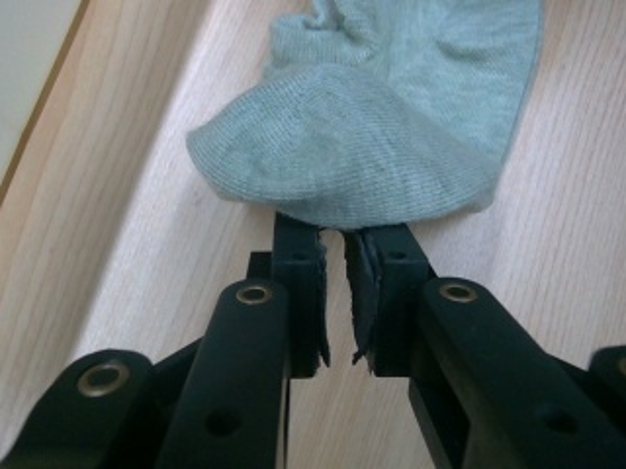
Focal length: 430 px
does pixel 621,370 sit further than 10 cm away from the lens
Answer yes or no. no
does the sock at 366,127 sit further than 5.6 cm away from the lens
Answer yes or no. yes
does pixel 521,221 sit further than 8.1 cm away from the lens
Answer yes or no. yes
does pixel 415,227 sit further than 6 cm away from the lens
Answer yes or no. yes
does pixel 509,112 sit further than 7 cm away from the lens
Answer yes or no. yes
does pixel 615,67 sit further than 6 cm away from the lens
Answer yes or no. yes
